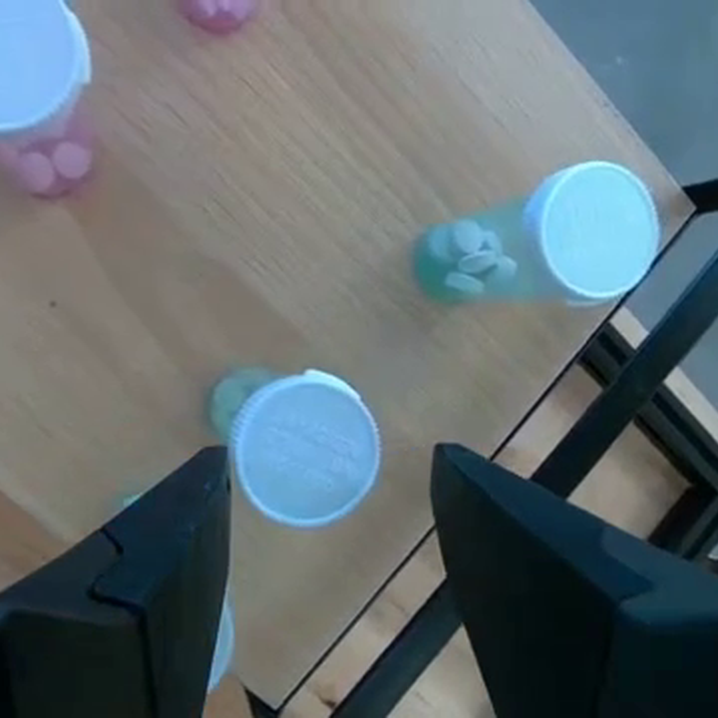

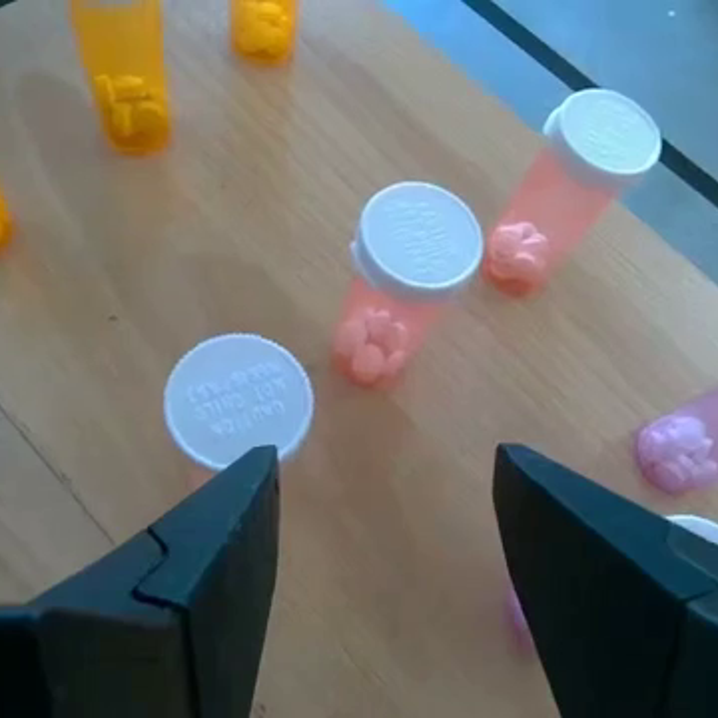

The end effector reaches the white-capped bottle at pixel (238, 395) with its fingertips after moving 1 inch to the left, 0 inches up and 0 inches forward.
